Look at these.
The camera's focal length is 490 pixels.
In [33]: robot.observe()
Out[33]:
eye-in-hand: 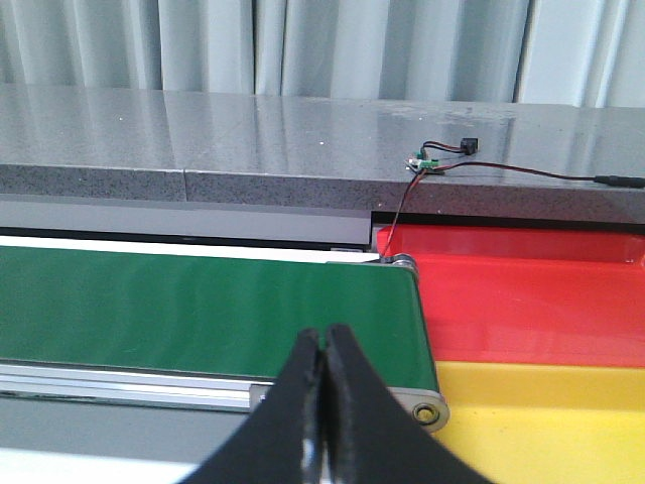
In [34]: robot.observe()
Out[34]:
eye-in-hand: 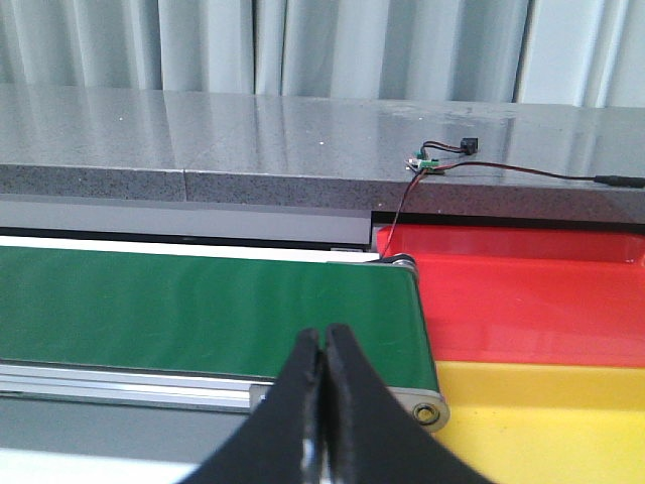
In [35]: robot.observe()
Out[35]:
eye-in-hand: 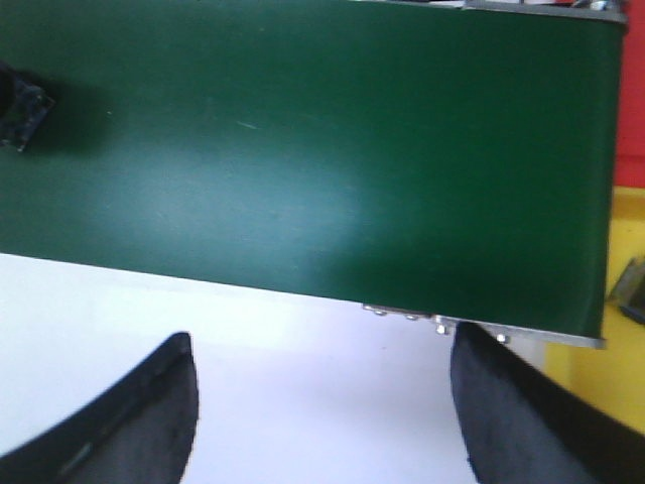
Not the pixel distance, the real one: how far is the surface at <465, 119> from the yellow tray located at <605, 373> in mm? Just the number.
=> 177
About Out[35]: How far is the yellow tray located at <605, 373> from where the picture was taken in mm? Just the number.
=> 295
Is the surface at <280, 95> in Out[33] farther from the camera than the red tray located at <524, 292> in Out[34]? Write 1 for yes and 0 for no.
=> 1
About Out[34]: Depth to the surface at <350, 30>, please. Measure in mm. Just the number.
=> 1061
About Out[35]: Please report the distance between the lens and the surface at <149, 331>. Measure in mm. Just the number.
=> 323
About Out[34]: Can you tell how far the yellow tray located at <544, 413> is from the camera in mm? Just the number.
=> 362
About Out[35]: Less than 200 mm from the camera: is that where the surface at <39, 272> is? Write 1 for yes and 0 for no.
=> 0
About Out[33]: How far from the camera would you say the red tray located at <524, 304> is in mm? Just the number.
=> 502
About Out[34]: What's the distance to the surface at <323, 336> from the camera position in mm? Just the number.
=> 253
